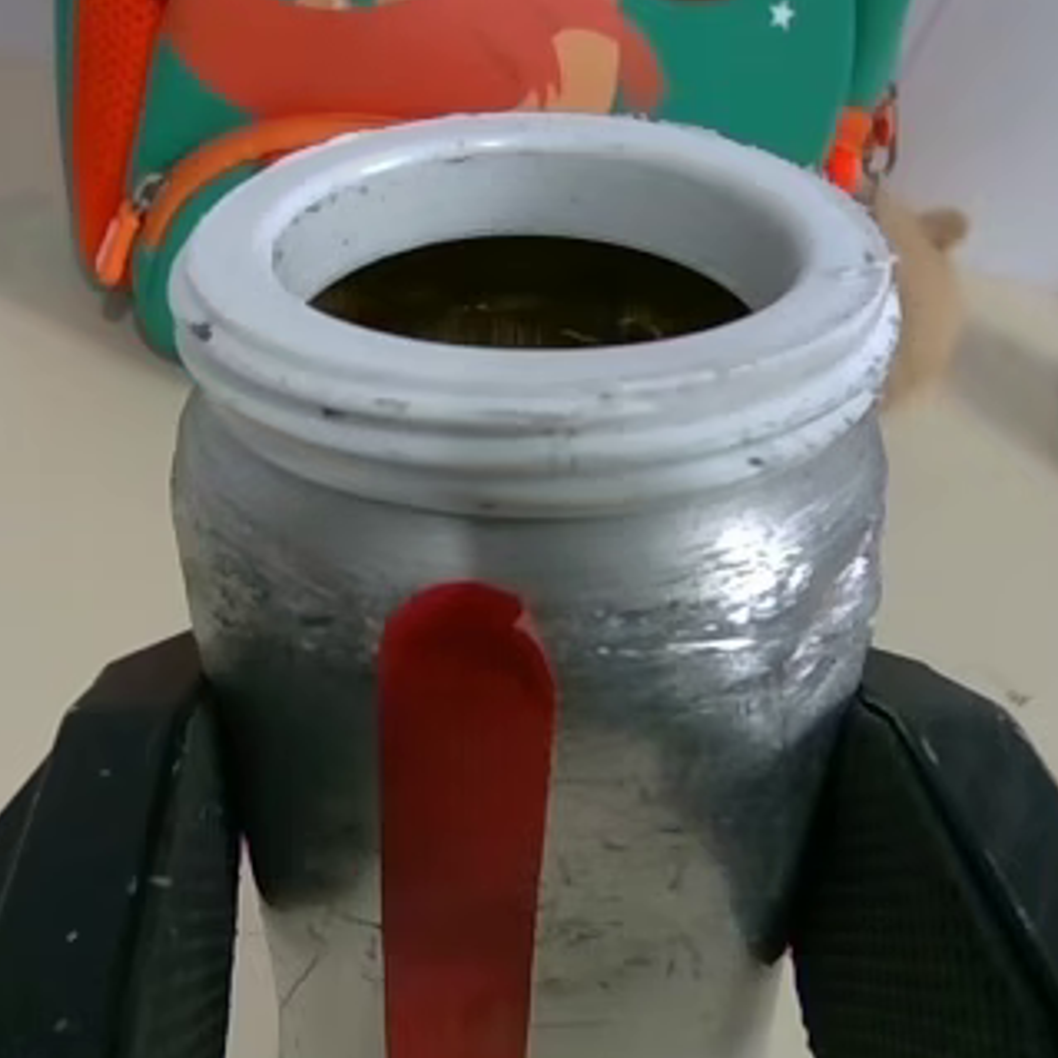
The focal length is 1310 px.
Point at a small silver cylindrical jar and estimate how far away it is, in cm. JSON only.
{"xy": [671, 499], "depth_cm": 6.4}
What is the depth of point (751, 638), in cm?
6.9
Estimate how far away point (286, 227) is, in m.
0.08
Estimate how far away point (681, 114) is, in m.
0.38
